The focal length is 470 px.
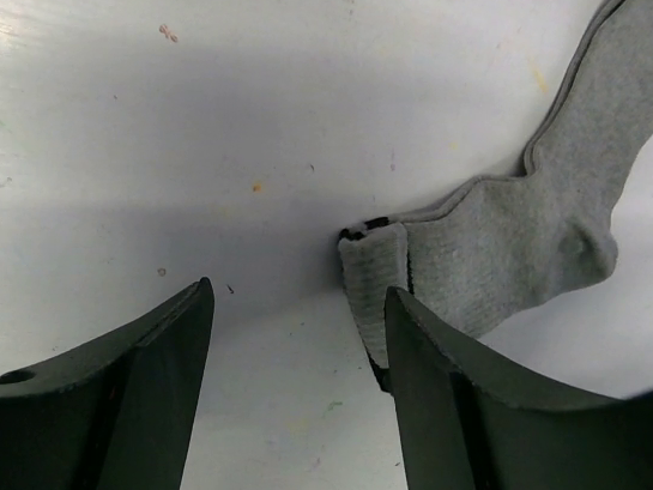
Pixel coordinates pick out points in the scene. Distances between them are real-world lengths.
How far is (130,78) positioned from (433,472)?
0.130 m

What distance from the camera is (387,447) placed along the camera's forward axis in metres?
0.240

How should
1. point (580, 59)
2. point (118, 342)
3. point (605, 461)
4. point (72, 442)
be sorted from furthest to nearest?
point (580, 59)
point (118, 342)
point (72, 442)
point (605, 461)

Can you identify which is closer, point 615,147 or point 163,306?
point 163,306

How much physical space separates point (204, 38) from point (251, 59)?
0.052 feet

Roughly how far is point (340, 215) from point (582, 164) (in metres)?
0.140

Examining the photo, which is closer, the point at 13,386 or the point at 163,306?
the point at 13,386

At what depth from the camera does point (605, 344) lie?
0.310 metres

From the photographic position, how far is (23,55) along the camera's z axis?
123 mm

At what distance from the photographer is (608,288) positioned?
292 millimetres

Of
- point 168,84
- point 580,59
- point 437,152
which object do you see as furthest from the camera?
point 580,59

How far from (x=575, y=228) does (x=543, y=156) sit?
4.8 cm

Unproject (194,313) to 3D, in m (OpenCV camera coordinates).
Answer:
(-0.036, 0.018, 0.127)

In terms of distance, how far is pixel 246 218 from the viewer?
0.548 feet

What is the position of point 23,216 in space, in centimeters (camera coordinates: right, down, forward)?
(-8.9, -0.8, 13.4)

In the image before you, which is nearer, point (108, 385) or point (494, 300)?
point (108, 385)

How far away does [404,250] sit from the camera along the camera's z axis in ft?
0.607

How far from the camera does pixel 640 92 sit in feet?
0.795

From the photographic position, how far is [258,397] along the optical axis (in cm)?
19.3

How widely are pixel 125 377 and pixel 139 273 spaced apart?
0.257 feet

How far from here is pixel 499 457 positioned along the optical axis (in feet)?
0.189

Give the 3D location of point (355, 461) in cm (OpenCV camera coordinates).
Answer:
(1.4, 10.7, 23.1)

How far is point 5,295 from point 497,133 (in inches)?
7.86
